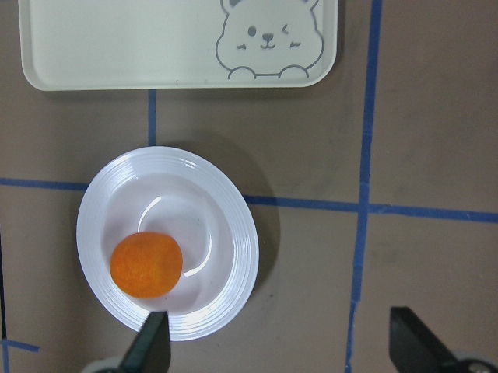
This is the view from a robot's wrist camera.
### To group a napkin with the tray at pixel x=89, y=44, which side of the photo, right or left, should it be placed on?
Left.

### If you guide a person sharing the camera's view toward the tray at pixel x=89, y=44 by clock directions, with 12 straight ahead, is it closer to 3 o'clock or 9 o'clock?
9 o'clock.

